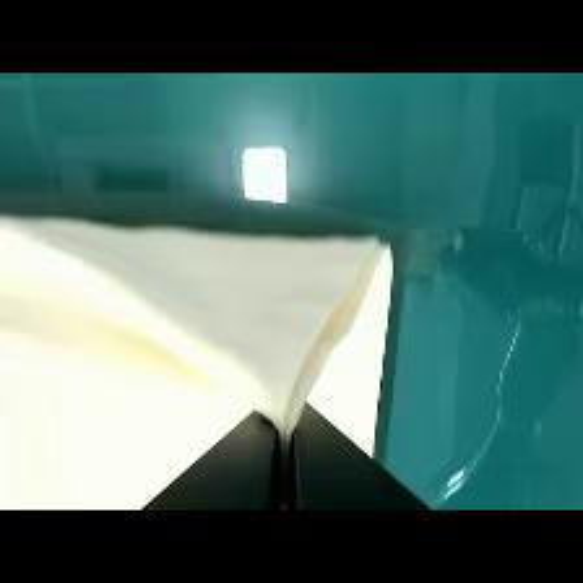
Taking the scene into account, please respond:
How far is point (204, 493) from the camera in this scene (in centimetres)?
10.8

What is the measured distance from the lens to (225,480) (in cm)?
11.4

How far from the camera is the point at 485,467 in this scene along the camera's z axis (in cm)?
27.9

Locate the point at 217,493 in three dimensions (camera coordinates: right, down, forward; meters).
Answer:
(-0.007, 0.031, 0.108)

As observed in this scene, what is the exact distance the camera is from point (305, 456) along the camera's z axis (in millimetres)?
126

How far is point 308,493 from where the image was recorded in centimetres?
11.4

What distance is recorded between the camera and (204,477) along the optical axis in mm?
115

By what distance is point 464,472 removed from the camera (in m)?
0.28

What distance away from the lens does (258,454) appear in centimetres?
12.7

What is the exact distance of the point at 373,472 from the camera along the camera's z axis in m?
0.12
